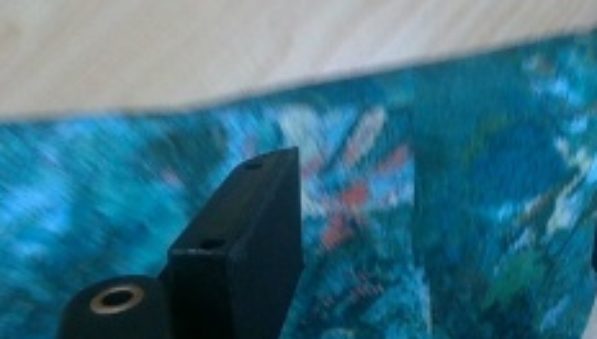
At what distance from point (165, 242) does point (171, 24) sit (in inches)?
4.99

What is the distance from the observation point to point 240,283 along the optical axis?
0.072 meters

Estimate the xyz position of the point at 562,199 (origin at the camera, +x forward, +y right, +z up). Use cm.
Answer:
(11.8, 5.9, -0.7)

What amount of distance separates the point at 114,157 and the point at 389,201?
2.38 inches

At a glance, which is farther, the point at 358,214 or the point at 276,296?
the point at 358,214

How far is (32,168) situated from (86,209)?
1.7 cm

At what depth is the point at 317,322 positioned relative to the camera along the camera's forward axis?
0.316ft

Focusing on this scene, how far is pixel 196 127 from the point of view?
0.124m

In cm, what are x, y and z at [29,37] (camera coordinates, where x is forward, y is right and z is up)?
(22.3, -9.8, 4.9)

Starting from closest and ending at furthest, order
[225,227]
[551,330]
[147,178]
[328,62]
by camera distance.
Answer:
[225,227], [551,330], [147,178], [328,62]

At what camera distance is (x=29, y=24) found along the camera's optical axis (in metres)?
0.227

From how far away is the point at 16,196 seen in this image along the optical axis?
0.122 metres

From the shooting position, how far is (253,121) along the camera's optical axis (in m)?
0.123

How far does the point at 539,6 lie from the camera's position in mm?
196

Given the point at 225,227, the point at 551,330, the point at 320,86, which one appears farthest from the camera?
the point at 320,86

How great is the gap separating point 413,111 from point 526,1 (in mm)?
93

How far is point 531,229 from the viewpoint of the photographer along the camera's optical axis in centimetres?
11.1

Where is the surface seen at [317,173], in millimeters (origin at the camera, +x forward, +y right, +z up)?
(116, 4, -1)

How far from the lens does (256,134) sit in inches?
4.79

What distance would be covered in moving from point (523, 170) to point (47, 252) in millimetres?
104

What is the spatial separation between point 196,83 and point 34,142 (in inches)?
3.06

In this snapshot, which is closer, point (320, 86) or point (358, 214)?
point (358, 214)

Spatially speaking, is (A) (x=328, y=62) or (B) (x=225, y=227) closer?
(B) (x=225, y=227)
